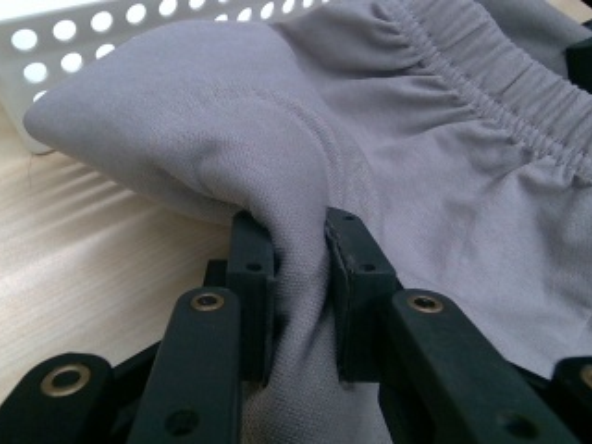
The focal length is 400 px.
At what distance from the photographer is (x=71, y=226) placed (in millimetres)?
180

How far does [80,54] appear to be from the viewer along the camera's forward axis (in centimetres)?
15.5

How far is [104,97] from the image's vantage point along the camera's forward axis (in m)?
0.103

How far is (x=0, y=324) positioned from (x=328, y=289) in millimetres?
145

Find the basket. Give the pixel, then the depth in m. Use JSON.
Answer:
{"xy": [54, 37], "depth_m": 0.141}

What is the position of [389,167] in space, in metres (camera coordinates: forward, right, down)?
(0.172, 0.039, -0.023)

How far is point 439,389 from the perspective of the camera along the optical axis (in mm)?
54

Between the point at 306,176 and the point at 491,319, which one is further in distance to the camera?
the point at 491,319

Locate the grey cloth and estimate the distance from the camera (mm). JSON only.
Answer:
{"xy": [300, 269], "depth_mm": 86}

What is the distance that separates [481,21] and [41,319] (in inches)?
8.63

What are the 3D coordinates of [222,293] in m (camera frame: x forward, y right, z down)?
(0.071, -0.013, 0.013)

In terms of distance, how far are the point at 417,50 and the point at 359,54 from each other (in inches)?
0.94

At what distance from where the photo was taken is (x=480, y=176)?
171mm

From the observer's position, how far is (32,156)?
0.192 meters

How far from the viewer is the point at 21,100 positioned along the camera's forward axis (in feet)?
0.510

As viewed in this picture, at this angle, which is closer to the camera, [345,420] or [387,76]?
[345,420]

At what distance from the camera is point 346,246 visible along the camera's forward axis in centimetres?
8.5

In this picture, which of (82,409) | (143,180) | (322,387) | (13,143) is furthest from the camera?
(13,143)

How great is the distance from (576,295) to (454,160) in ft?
0.213
